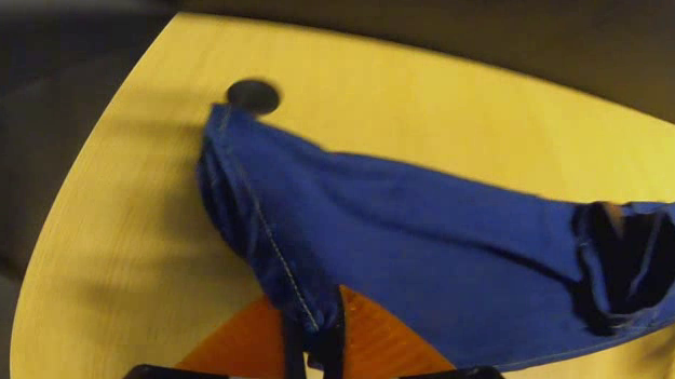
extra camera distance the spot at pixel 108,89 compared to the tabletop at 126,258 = 105 millimetres
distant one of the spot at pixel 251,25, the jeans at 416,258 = the spot at pixel 251,25
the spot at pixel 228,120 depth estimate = 258 millimetres
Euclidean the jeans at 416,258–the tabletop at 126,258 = 216 millimetres
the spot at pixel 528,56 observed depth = 337 millimetres
